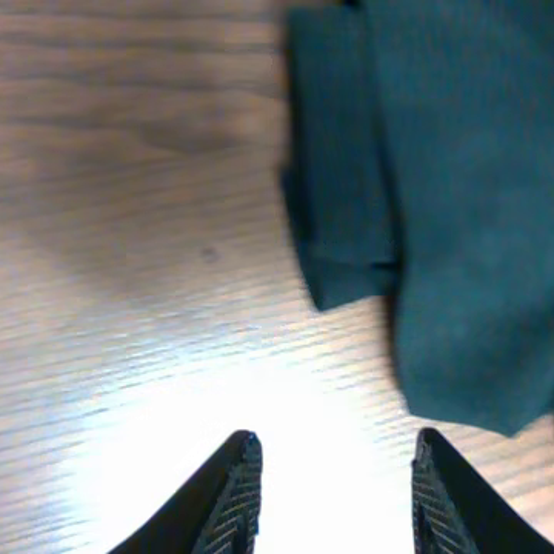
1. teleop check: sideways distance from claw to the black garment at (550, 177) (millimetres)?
Maybe 91 mm right.
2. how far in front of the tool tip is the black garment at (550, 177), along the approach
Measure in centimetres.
Roughly 12.9 cm ahead of the tips.
